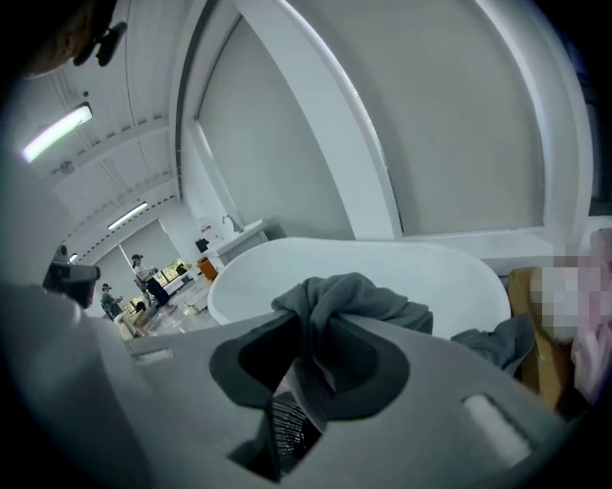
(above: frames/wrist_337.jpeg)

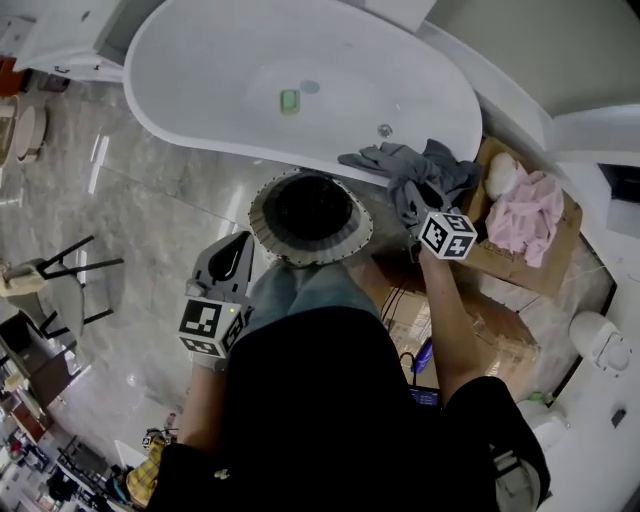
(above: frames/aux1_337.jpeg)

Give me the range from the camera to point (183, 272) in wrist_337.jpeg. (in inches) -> 167.0 inches
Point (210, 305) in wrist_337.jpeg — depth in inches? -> 24.8 inches
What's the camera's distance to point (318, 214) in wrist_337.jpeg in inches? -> 42.4 inches
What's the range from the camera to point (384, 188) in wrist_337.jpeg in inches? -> 23.5 inches
